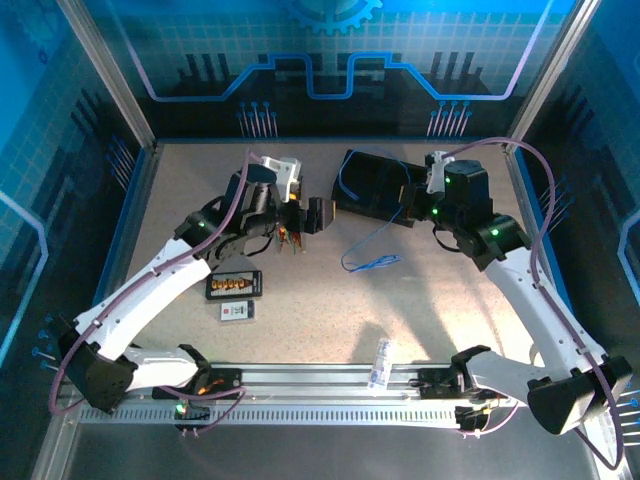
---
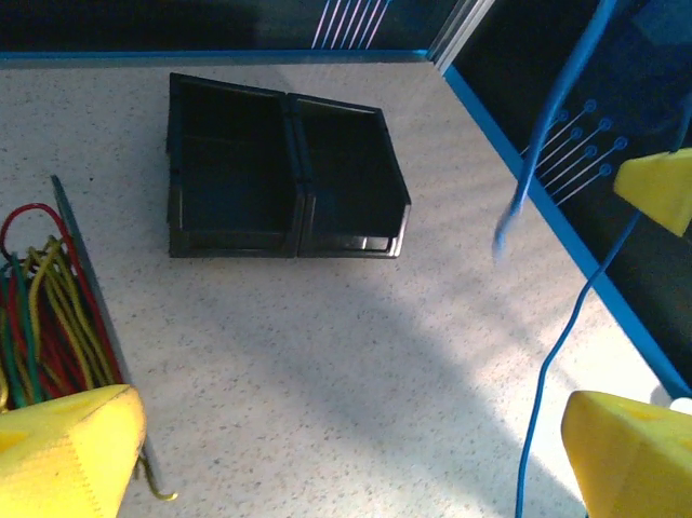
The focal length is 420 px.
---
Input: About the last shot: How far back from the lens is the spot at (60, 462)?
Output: Around 7.0 centimetres.
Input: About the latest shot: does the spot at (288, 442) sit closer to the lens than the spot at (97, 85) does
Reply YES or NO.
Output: YES
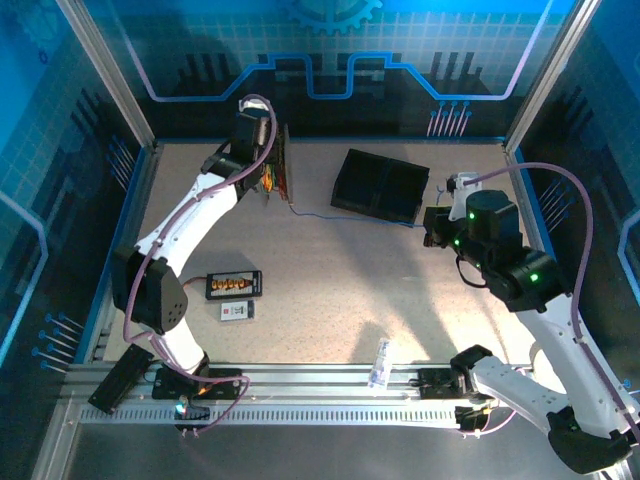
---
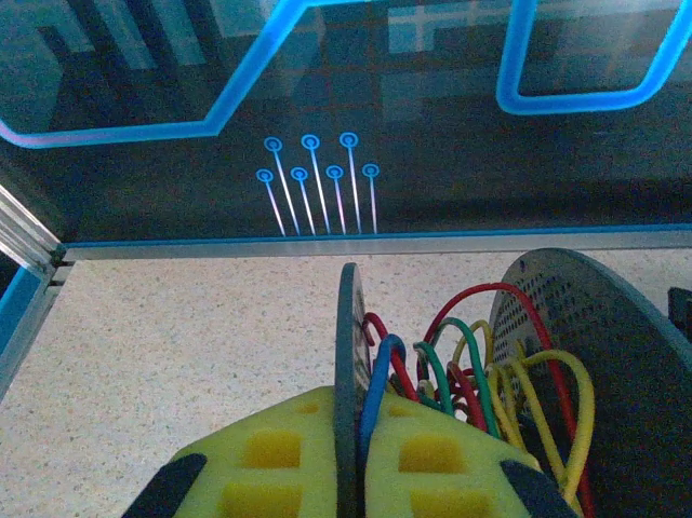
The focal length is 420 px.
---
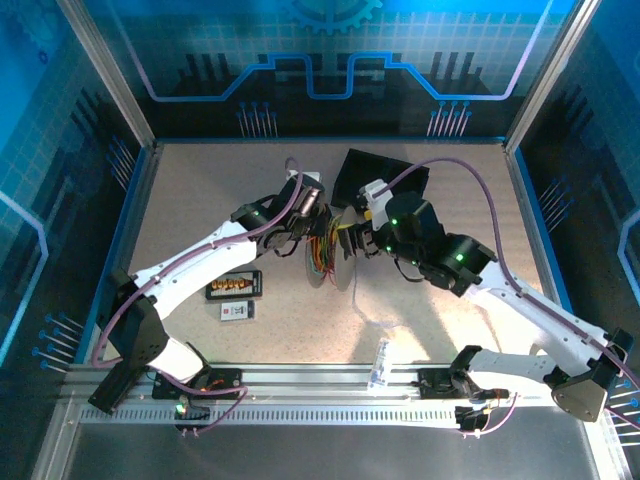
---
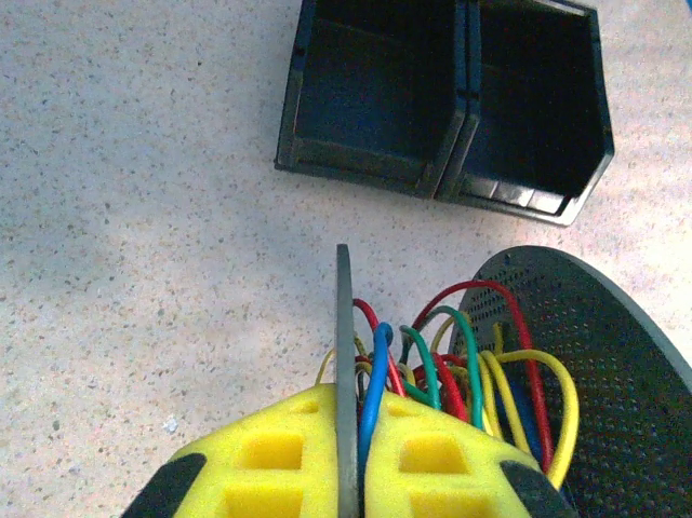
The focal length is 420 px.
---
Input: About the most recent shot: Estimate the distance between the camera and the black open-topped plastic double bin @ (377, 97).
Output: I'd say 36.2 centimetres.
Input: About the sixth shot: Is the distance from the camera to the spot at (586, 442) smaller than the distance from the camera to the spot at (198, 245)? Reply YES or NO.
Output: YES
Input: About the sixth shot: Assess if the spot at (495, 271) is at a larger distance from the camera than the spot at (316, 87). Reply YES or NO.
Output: NO
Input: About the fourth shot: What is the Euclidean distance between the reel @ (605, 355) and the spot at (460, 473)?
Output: approx 6.5 centimetres
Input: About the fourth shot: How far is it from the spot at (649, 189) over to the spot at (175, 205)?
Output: About 51.0 centimetres apart.
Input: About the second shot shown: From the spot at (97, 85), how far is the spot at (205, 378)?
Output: About 35.3 centimetres, straight-line.
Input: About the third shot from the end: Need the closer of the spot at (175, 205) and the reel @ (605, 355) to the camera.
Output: That would be the reel @ (605, 355).
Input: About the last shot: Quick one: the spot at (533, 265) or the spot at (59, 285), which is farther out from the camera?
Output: The spot at (59, 285) is the more distant one.
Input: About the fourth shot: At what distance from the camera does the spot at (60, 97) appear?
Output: 37.4 centimetres.
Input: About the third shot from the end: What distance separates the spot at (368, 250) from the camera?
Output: The spot at (368, 250) sits about 47.7 centimetres away.
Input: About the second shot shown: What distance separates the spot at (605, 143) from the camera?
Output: It's about 63.2 centimetres away.
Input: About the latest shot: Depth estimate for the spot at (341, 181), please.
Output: Around 33.5 centimetres.
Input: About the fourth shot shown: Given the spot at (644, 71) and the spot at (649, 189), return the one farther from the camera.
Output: That would be the spot at (649, 189).
